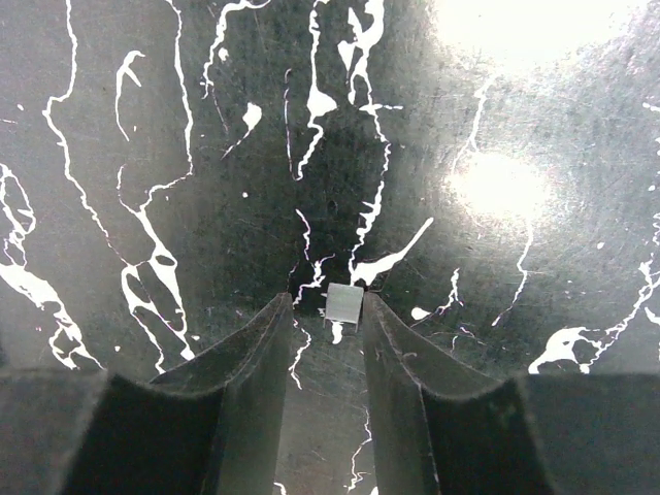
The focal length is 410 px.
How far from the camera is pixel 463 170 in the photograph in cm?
12.4

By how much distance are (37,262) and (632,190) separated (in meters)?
0.212

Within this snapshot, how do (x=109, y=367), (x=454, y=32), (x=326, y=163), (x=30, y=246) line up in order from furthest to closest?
(x=109, y=367), (x=30, y=246), (x=326, y=163), (x=454, y=32)

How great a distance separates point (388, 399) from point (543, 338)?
0.099 m

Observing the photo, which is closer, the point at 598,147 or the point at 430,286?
the point at 598,147

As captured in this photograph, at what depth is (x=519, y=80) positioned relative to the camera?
0.361 feet

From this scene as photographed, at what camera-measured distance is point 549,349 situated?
0.504 feet

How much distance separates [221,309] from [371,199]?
0.075 metres

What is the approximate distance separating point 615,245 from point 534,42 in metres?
0.071

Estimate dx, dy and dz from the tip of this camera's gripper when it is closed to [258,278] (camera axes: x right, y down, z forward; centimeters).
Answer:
(-2.5, -1.0, 0.2)

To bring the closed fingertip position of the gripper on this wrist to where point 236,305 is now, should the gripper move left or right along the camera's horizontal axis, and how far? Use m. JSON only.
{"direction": "left", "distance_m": 0.035}

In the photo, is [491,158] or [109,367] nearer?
[491,158]

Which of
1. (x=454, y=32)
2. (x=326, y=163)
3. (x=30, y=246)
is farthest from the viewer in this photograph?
(x=30, y=246)

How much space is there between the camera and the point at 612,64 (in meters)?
0.106

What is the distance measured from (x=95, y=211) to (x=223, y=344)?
3.33 inches

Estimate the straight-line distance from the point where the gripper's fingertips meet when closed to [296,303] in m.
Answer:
0.013

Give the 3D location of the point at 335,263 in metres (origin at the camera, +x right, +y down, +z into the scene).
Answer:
(0.002, 0.004, 0.145)

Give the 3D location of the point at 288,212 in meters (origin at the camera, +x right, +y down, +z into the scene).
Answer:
(-0.014, -0.013, 0.137)

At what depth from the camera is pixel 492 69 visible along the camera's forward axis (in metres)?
0.109

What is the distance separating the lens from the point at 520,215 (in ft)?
0.422

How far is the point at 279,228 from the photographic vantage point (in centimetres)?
14.0

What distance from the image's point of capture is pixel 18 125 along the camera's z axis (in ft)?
0.430

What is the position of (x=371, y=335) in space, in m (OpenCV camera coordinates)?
(0.012, 0.024, 0.114)

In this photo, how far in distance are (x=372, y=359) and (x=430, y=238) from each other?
0.157ft

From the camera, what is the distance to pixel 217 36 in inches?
4.42

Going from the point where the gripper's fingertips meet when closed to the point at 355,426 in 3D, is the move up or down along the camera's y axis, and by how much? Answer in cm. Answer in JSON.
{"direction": "down", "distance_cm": 6.1}
